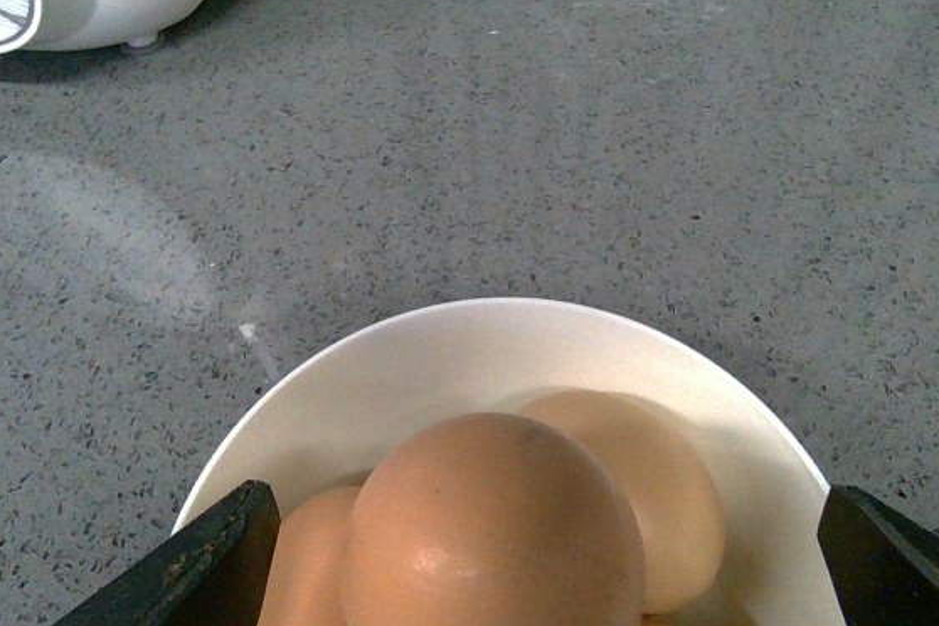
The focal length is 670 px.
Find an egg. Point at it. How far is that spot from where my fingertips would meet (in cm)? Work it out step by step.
Where the fingertips would meet: pixel (535, 504), depth ≈ 10.0 cm
Egg: pixel (493, 571), depth ≈ 7.9 cm
Ahead = object depth − fingertip depth = 7.9 − 10.0 = -2.1 cm
Right of the fingertips ≈ -0.7 cm
Down from the fingertips ≈ 0.3 cm
Straight-line distance = √(ahead² + right² + down²) = √((-2.1)² + (-0.7)² + 0.3²) = 2.2 cm
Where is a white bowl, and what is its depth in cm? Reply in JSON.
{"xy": [435, 362], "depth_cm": 14.2}
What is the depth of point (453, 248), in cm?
21.5
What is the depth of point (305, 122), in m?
0.253
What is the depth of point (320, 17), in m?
0.295
